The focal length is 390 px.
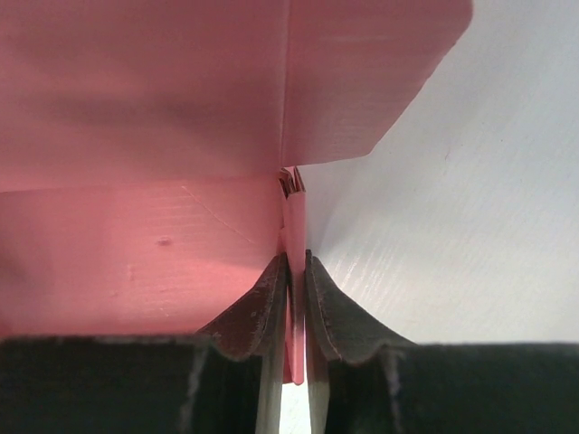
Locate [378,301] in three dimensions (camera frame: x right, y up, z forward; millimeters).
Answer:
(38, -36, 167)

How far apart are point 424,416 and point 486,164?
13.1 centimetres

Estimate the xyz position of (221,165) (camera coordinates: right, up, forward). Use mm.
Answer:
(-23, 17, 130)

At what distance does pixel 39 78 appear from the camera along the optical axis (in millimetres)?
108

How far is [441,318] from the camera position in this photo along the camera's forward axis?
0.17m

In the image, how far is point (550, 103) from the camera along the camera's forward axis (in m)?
0.13

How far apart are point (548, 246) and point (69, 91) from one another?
7.24 inches

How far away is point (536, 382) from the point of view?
0.100ft

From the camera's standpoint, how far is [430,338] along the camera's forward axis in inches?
7.10

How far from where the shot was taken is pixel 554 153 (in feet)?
0.46

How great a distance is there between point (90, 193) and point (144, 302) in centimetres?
4.9

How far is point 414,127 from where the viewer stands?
0.432 feet

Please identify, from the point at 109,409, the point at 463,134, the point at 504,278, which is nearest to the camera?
the point at 109,409

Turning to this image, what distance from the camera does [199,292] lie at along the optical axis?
0.16 metres

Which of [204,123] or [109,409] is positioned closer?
[109,409]

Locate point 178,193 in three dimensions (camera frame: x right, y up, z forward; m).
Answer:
(-0.038, 0.008, 0.136)

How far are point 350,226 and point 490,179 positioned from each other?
55 mm

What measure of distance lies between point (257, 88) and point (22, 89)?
0.07m

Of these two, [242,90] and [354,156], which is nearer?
[242,90]

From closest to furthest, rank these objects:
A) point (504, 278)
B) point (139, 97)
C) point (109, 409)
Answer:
point (109, 409), point (139, 97), point (504, 278)

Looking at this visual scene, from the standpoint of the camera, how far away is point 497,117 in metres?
0.13

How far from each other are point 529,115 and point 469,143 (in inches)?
0.88

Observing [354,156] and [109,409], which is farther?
[354,156]
